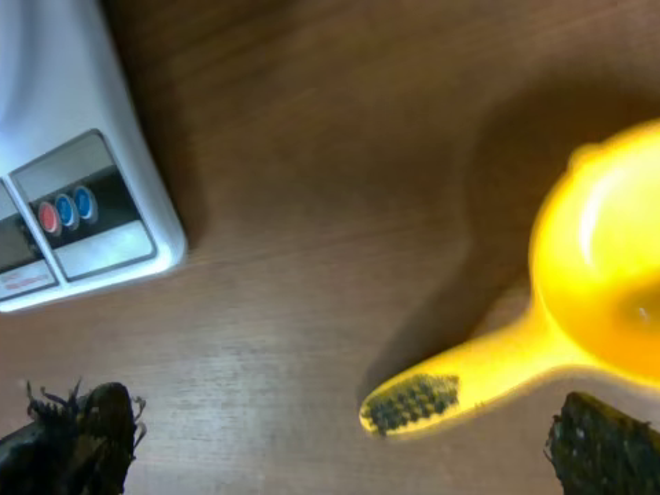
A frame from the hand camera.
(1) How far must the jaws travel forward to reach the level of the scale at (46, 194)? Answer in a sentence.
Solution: The fingertips would come level with the scale at (46, 194) after a forward move of 119 mm.
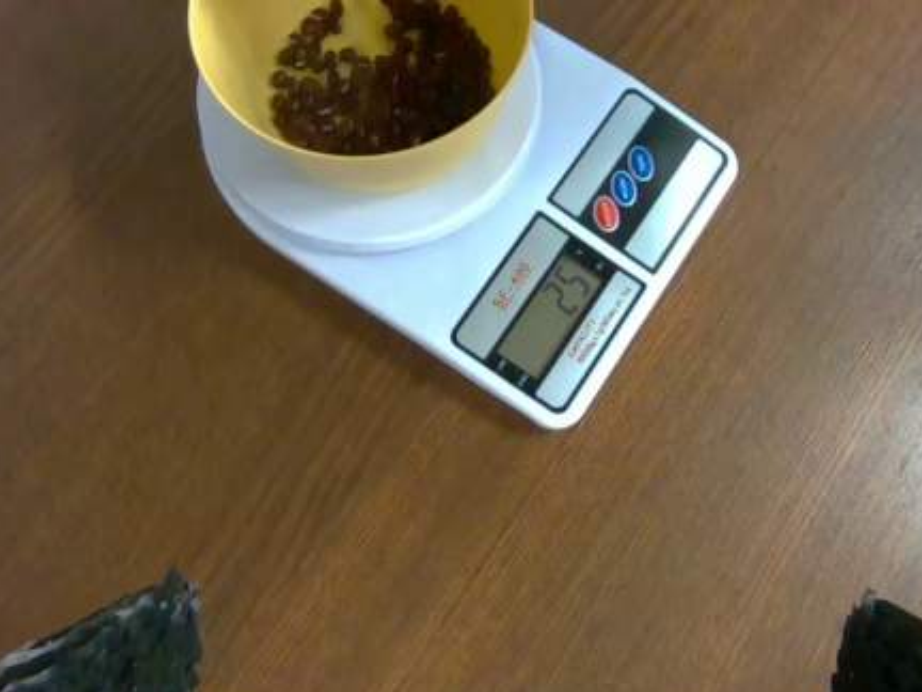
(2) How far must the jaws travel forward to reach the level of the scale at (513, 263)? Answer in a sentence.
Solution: The fingertips would come level with the scale at (513, 263) after a forward move of 209 mm.
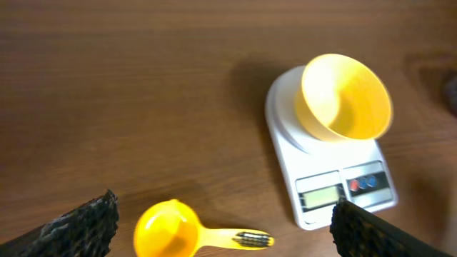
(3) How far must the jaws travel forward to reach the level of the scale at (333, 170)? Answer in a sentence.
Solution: The fingertips would come level with the scale at (333, 170) after a forward move of 180 mm.
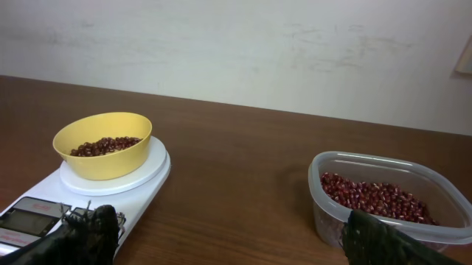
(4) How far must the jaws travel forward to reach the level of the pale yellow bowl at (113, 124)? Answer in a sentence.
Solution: The fingertips would come level with the pale yellow bowl at (113, 124) after a forward move of 269 mm.
